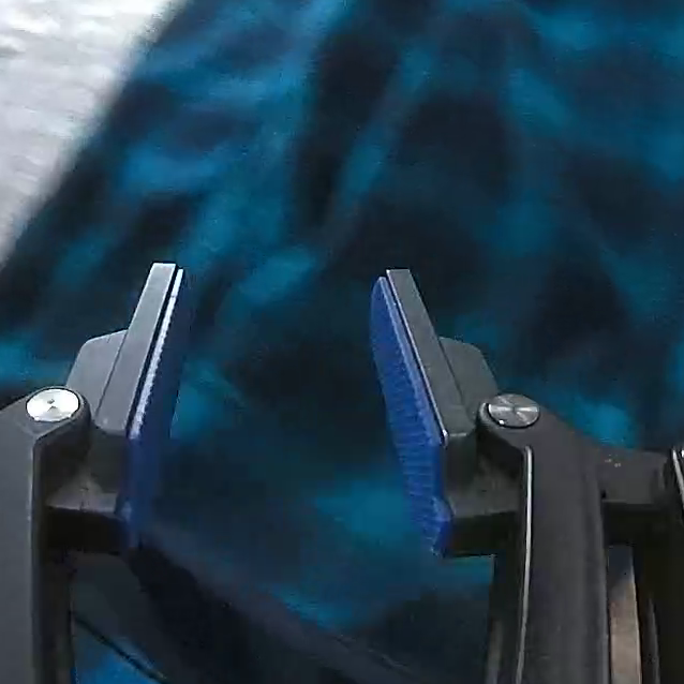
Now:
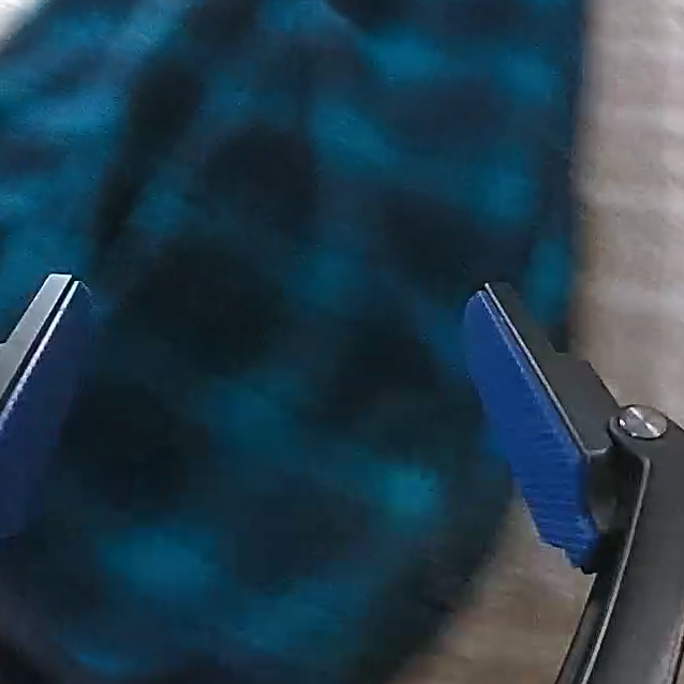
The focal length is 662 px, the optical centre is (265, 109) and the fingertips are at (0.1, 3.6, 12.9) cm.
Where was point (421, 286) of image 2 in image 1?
[606, 237]
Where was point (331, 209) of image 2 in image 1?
[523, 166]
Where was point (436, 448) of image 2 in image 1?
[631, 385]
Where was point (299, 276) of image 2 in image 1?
[499, 228]
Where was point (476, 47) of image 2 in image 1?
[634, 20]
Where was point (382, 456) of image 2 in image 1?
[580, 392]
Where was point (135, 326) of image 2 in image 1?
[342, 280]
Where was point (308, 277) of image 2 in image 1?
[506, 228]
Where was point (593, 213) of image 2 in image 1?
out of view
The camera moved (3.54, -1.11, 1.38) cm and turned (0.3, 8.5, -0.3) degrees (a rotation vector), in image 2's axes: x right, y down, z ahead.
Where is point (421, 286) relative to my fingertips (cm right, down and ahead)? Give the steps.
Match in image 1: (606, 237)
Lens distortion: too large to triangulate
Depth ≈ 20.3 cm
Right of the camera ≈ 5.0 cm
Down from the camera ≈ 5.7 cm
Offset = (right, down, depth) − fingertips = (5.0, 5.7, 20.3) − (0.1, 3.6, 12.9) = (4.9, 2.1, 7.4) cm
If I closed now, would that point be between the fingertips? no
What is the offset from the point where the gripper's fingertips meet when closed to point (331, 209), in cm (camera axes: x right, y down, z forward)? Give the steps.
Match in image 1: (523, 166)
Lens distortion: too large to triangulate
Depth ≈ 22.4 cm
Right of the camera = (x − centre x) × depth ÷ focal length = (331 − 265) × 22.4 ÷ 662 = 2.2 cm
Down from the camera = (y − centre y) × depth ÷ focal length = (209 − 109) × 22.4 ÷ 662 = 3.4 cm
Offset = (right, down, depth) − fingertips = (2.2, 3.4, 22.4) − (0.1, 3.6, 12.9) = (2.1, -0.2, 9.5) cm
If I closed now, would that point be between the fingertips? no
